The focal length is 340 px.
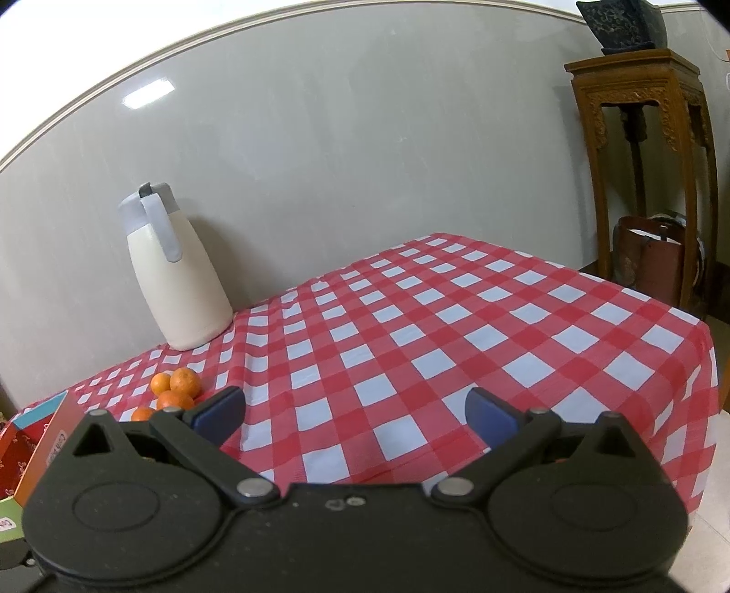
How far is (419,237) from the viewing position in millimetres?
684

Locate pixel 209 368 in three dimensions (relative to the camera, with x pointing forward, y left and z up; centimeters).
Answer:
(42.2, 19.6, -7.8)

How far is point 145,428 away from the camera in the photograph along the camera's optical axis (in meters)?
0.08

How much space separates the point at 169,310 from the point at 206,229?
0.596ft

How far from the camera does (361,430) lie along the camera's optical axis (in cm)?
24.4

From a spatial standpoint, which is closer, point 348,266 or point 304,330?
point 304,330

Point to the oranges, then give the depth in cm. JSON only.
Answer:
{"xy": [185, 382], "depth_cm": 34.6}

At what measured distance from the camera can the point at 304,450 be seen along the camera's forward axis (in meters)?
0.24

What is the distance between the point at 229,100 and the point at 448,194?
1.571ft

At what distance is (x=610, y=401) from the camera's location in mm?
174

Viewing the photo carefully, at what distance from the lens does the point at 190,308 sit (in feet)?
1.58

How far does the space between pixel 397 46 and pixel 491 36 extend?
0.881 feet

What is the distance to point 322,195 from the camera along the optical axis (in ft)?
2.00

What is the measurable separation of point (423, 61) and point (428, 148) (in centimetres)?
20.1

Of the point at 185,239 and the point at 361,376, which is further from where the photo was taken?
the point at 185,239

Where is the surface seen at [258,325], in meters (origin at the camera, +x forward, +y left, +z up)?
(0.493, 0.146, -0.023)

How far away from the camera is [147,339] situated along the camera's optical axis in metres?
0.60

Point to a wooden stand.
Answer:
[639, 160]

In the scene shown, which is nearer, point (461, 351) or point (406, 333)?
point (461, 351)
